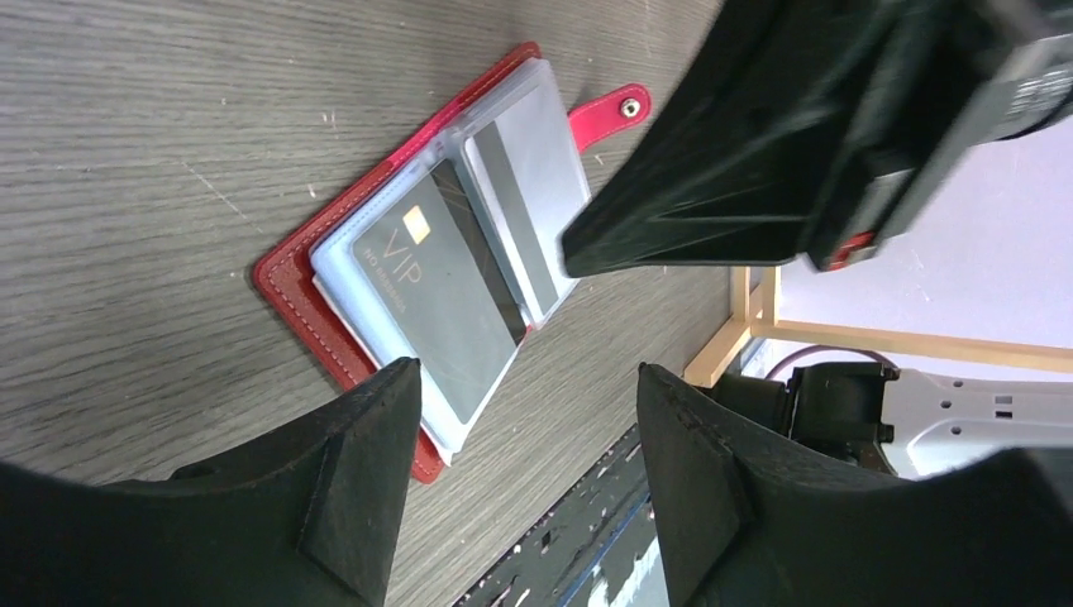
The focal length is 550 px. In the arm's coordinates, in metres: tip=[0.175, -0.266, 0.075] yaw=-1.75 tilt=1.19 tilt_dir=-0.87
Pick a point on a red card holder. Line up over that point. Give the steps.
Red card holder: at (601, 116)
Going straight down, the gripper lands at: (373, 353)
Error right in the picture: about 0.129 m
Error up in the picture: about 0.103 m
Picture right, in the arm's axes = (cos(yaw), sin(yaw)) = (cos(-1.75), sin(-1.75)) = (-0.178, -0.984)
Picture up, in the arm's axes = (-sin(yaw), cos(yaw)) = (0.984, -0.178)
Move = error right * picture right + error up * picture up = 0.129 * (-0.178, -0.984) + 0.103 * (0.984, -0.178) = (0.078, -0.145) m
Target = tip + move = (0.175, -0.266) + (0.078, -0.145) = (0.253, -0.411) m
Distance to move = sqrt(0.078^2 + (-0.145)^2) = 0.165 m
Lined up already (within 0.02 m)? 0.165 >= 0.02, so no
